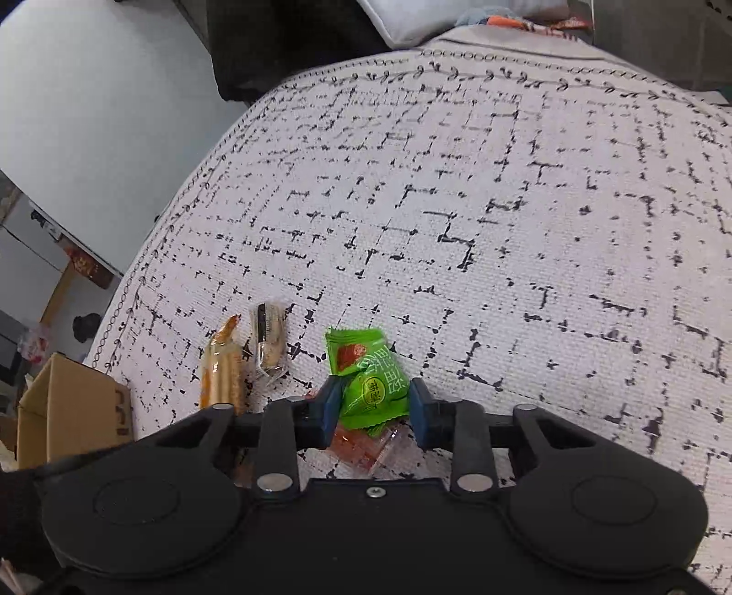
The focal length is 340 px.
Q1. Could you estimate how far the green candy pack is from the camera (m)? Just the number. It may not be in the frame, in which case answer "absent".
A1. 0.136

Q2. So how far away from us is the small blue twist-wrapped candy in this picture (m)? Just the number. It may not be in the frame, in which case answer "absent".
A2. absent

